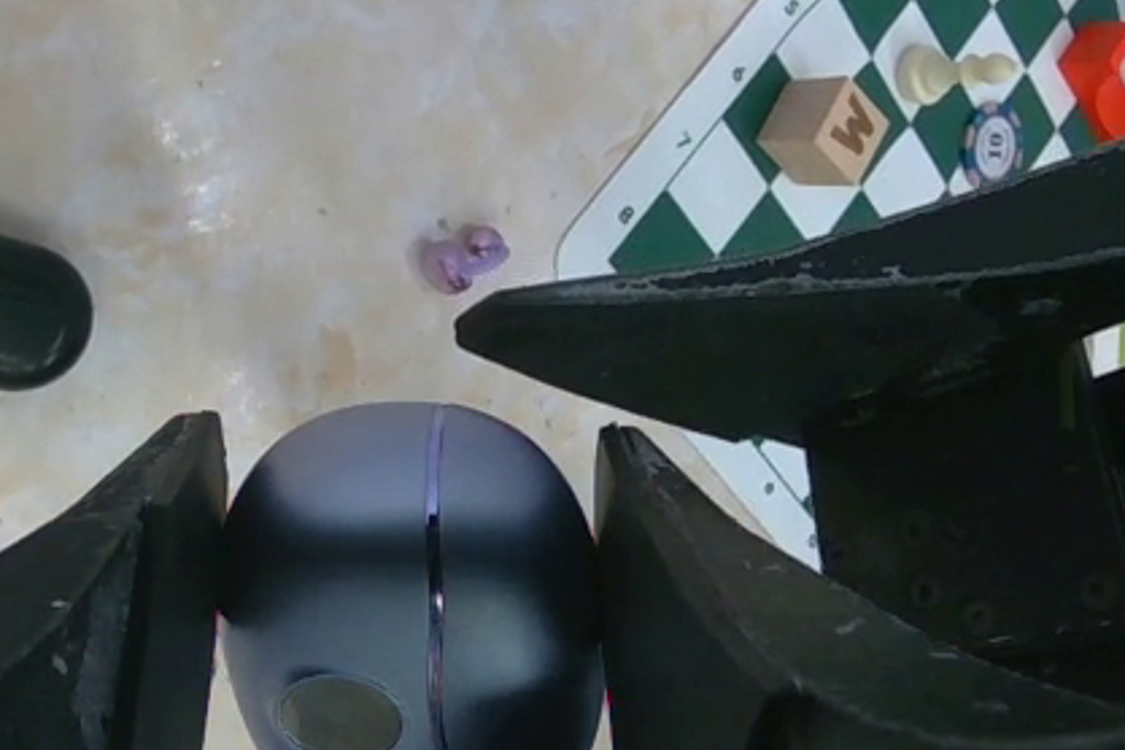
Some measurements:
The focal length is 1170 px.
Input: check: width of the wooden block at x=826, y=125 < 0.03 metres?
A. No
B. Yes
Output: A
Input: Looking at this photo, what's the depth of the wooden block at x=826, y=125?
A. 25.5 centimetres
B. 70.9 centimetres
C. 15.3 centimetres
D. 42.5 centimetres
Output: D
